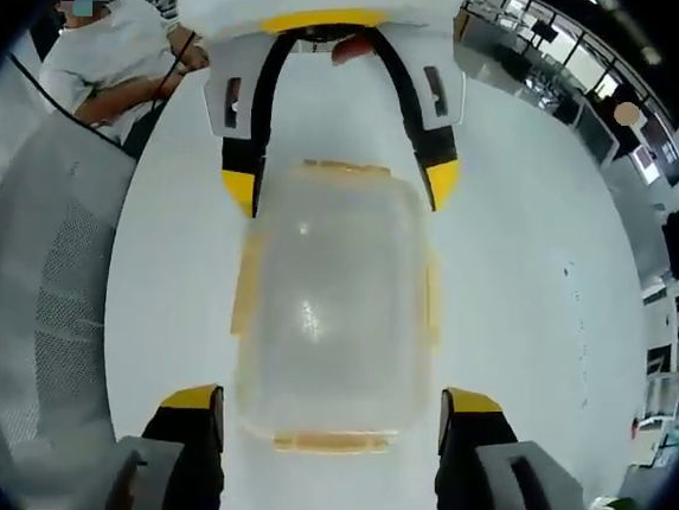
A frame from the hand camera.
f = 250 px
When you look at this picture and think about how far things are from the camera, which would you say is nearer, the spot at pixel x=394, y=224 or the container at x=333, y=304? The container at x=333, y=304.
Is the spot at pixel x=351, y=236 less than 46 cm from the camera? Yep.
Can you see whether the spot at pixel x=455, y=291 or the spot at pixel x=199, y=370 is farther from the camera? The spot at pixel x=455, y=291.
Judge whether the spot at pixel x=193, y=285 lies more than 10 cm away from the camera. Yep.
Is the gap between the camera and the spot at pixel x=334, y=244 smaller than 53 cm? Yep.
